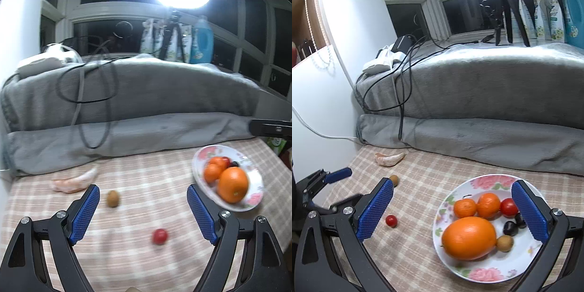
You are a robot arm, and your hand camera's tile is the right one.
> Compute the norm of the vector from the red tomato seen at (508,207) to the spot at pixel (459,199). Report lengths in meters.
0.077 m
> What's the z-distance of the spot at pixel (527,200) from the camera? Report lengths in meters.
0.078 m
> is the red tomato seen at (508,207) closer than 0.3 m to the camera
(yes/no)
yes
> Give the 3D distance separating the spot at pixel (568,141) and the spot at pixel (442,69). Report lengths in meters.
0.269 m
